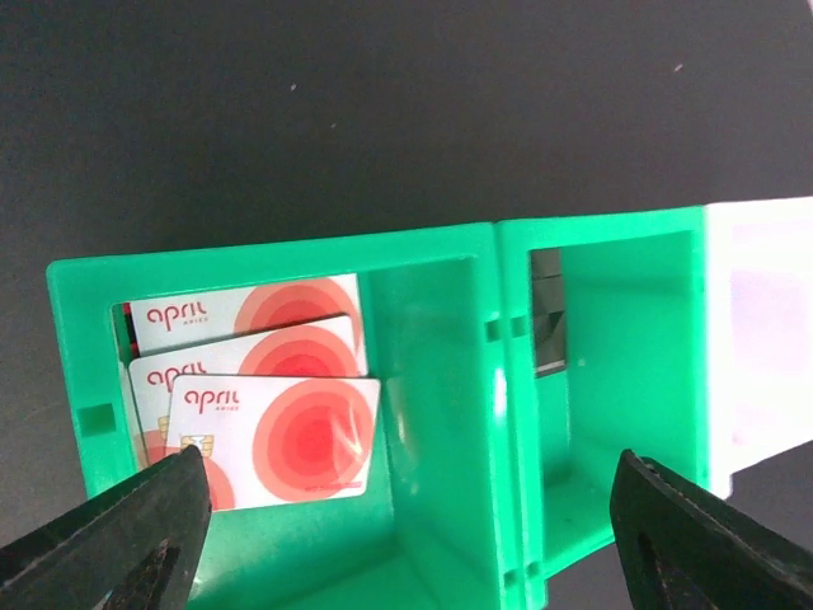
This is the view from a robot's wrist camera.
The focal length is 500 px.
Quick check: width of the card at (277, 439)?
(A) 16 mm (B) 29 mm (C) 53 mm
C
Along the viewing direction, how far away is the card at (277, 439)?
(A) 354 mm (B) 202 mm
B
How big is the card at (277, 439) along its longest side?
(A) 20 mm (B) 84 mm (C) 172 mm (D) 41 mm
B
